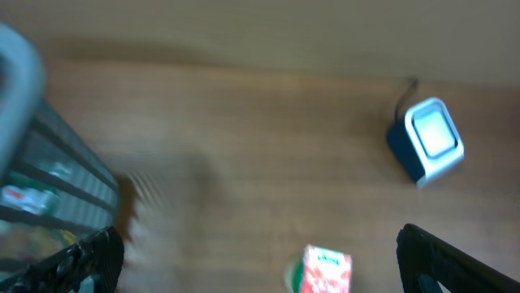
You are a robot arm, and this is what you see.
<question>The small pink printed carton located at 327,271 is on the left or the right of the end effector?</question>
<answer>Right.</answer>
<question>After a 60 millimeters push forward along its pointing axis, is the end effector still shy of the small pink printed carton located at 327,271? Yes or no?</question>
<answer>Yes.</answer>
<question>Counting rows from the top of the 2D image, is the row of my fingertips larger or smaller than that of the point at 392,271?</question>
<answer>Smaller.</answer>
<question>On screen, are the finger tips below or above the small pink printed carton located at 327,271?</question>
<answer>Above.</answer>
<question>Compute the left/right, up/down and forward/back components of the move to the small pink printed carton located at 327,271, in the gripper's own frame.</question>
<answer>Right: 79 millimeters, down: 193 millimeters, forward: 141 millimeters.</answer>
